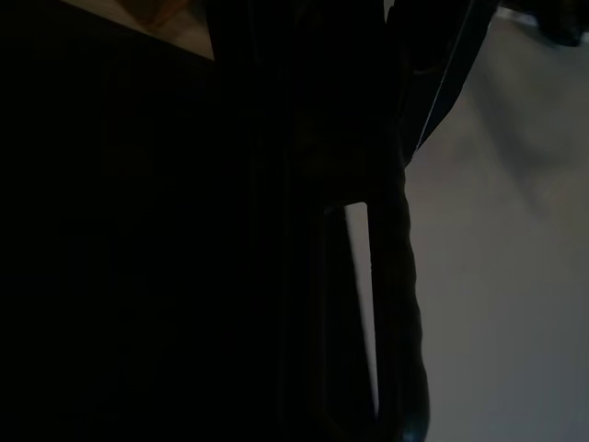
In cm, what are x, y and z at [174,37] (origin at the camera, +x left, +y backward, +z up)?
(27.5, -81.8, 43.1)

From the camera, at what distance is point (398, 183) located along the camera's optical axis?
63 millimetres

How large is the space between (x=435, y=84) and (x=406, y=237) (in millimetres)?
29

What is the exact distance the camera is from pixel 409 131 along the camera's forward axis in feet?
0.240

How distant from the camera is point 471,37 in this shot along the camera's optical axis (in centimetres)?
6.2

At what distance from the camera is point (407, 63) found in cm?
6.6

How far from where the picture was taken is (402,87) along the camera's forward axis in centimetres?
6.7

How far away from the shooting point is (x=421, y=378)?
5.7 centimetres

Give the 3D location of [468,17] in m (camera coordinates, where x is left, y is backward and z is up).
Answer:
(-0.028, -0.059, 0.035)

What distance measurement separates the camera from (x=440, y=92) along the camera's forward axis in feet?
0.225

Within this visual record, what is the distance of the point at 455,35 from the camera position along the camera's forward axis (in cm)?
6.1

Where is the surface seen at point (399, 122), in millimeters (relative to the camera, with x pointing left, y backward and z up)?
(-20, -70, 20)

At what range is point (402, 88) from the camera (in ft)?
0.220
